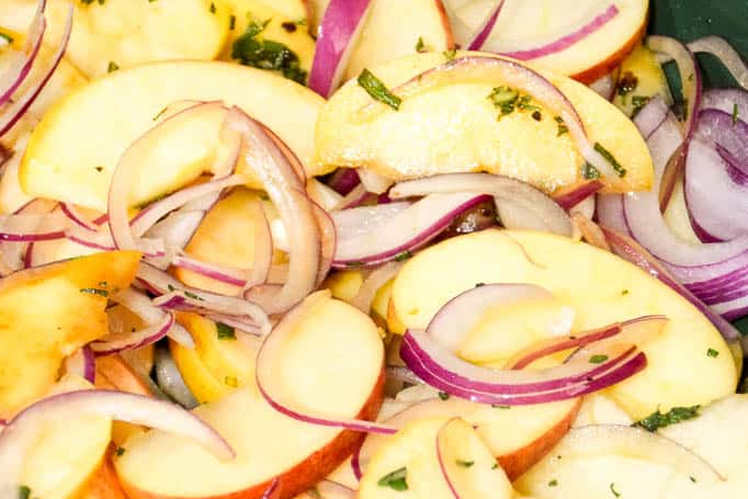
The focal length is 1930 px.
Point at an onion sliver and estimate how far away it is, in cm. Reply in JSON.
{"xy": [503, 380], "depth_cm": 37.9}
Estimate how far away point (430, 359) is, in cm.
38.3
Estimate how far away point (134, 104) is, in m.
0.421
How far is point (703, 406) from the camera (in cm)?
38.9
